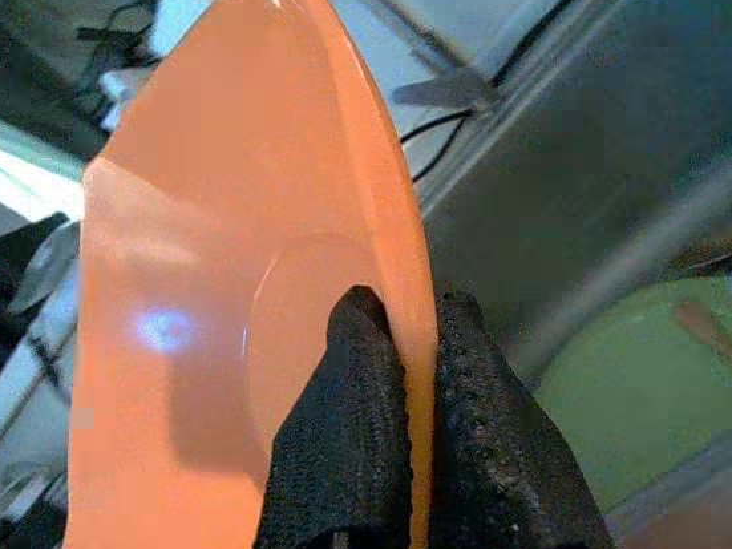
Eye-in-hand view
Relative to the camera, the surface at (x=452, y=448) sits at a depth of 6.6 centimeters.
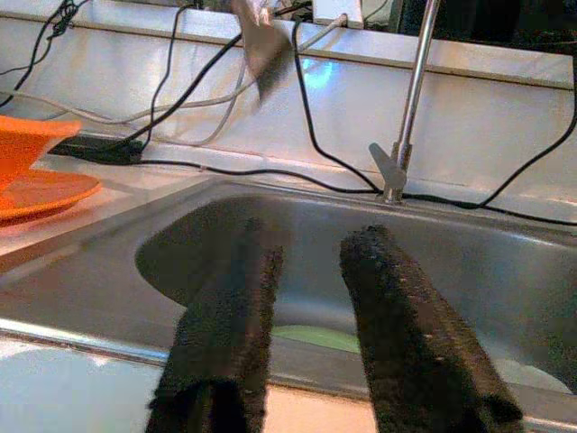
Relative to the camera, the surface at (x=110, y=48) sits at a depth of 55.4 centimeters.
